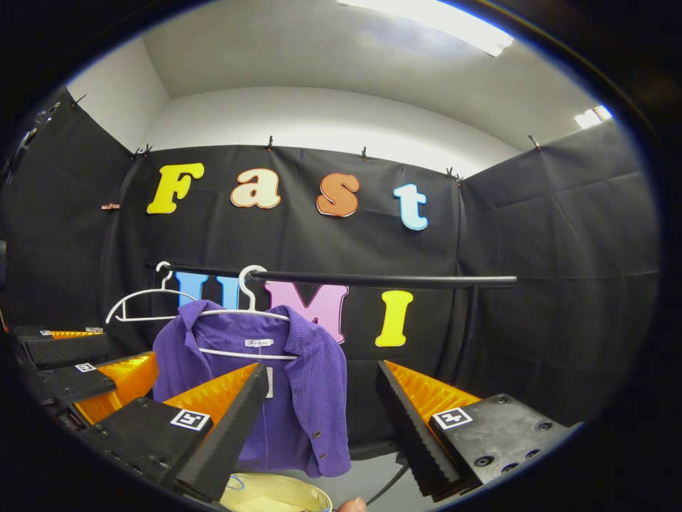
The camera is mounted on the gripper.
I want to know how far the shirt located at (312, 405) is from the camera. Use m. approximately 0.371 metres
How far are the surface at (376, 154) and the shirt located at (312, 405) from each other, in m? approximately 1.298 metres
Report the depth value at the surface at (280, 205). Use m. approximately 0.951 metres
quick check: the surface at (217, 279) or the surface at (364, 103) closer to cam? the surface at (217, 279)
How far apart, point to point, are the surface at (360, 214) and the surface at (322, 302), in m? approximately 0.480 metres
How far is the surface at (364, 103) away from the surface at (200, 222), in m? approximately 1.560 metres
